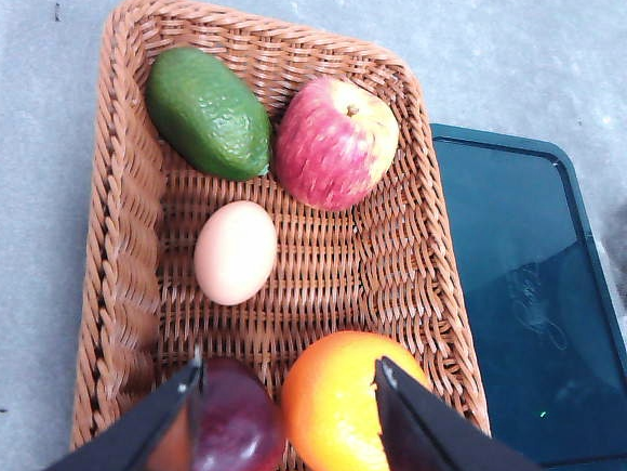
estimated width of the egg at pixel (235, 252) (meters) = 0.045
approx. length of the green avocado at pixel (208, 114) (meters) = 0.087
the dark red fruit at pixel (236, 434) depth value (meters) = 0.205
the apple at pixel (335, 143) real width (meters) = 0.068
